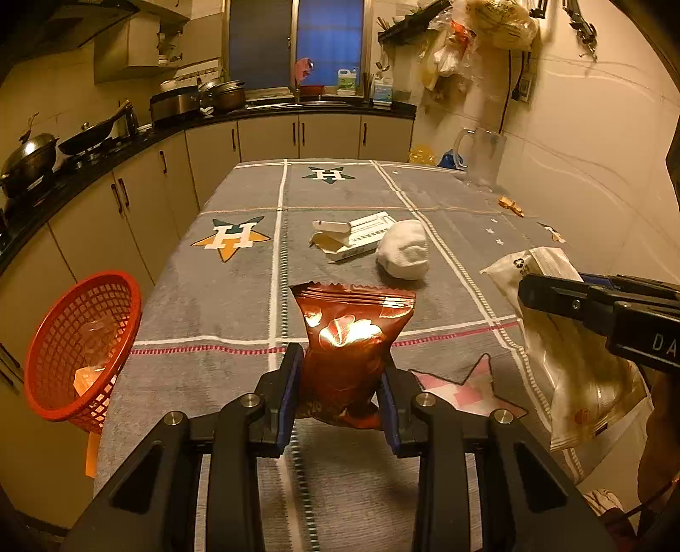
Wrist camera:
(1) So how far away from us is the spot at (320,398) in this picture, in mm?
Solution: 93 mm, roughly.
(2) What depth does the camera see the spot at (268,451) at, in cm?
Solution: 6.4 cm or so.
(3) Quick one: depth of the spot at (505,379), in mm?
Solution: 177 mm, roughly.
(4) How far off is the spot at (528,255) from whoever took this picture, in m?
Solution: The camera is 0.119 m from the spot at (528,255).
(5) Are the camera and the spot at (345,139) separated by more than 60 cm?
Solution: Yes.
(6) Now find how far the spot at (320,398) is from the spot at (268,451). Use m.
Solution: approx 0.033 m
